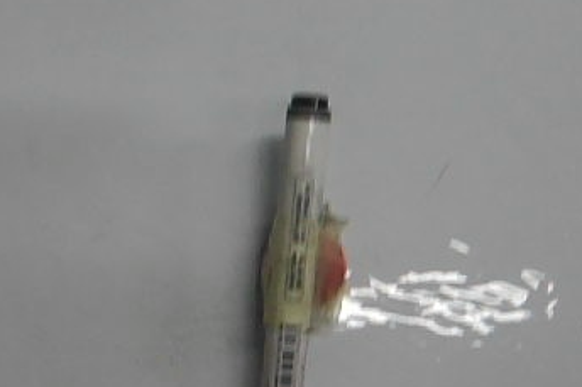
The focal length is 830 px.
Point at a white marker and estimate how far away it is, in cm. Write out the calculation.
Location: (290, 261)
Edges: (265, 282), (316, 288)
Span in pixels = sqrt((316 - 265)^2 + (288 - 282)^2) = 51 px
Physical span ≈ 1.8 cm
Depth = focal length * physical span / span in pixels = 830 * 1.8 / 51 = 29.3 cm
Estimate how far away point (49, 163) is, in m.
0.310
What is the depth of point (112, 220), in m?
0.310
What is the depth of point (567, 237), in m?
0.312
